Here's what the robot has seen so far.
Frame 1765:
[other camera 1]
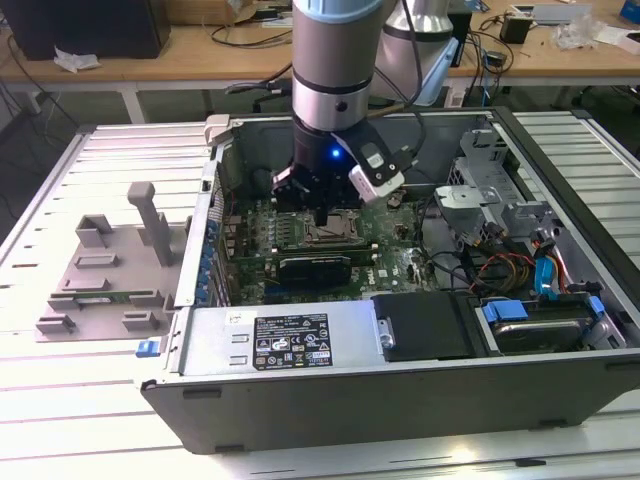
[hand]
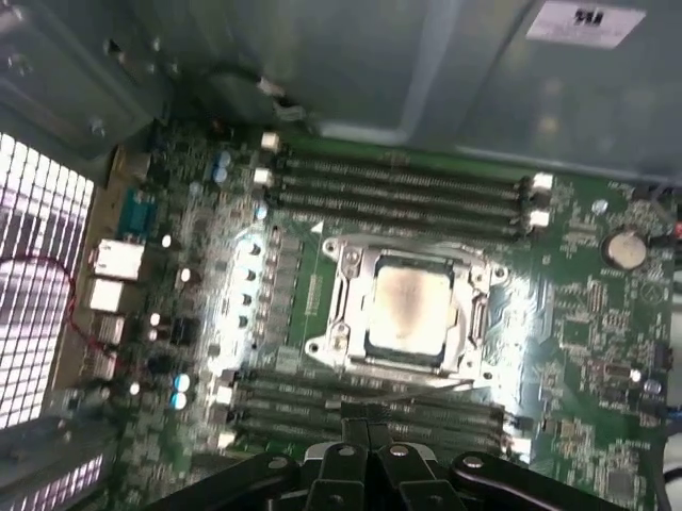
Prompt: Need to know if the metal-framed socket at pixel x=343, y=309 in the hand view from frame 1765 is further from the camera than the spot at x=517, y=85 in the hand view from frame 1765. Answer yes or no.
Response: Yes.

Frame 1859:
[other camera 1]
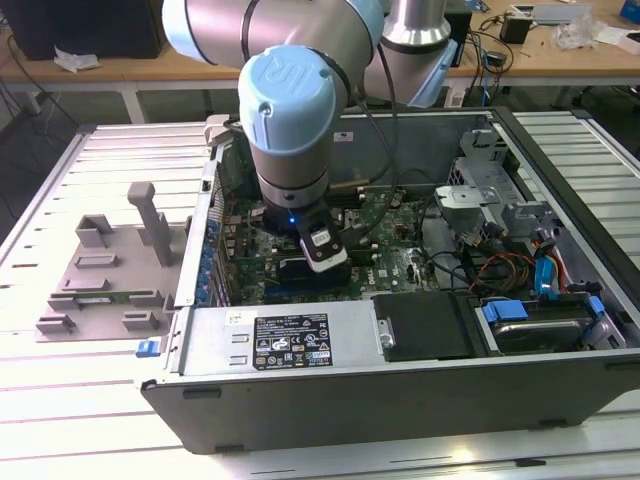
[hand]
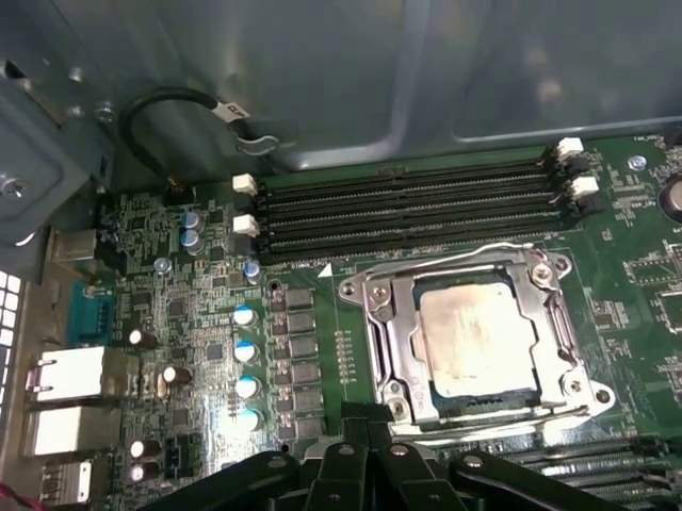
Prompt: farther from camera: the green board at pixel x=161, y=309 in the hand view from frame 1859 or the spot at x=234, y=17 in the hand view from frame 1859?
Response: The green board at pixel x=161, y=309 in the hand view from frame 1859.

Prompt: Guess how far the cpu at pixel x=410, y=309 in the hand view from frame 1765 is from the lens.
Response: 226 mm.

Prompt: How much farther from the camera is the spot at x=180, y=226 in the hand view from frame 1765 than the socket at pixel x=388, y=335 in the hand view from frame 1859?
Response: 69 mm.

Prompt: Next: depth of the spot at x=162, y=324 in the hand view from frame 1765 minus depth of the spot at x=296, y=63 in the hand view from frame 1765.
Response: 39 mm.

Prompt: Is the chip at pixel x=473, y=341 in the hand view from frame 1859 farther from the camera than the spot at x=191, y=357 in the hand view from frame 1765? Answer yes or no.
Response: No.

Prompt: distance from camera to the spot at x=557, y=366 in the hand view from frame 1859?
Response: 166 mm.

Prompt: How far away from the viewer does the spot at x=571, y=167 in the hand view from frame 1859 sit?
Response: 186 mm.

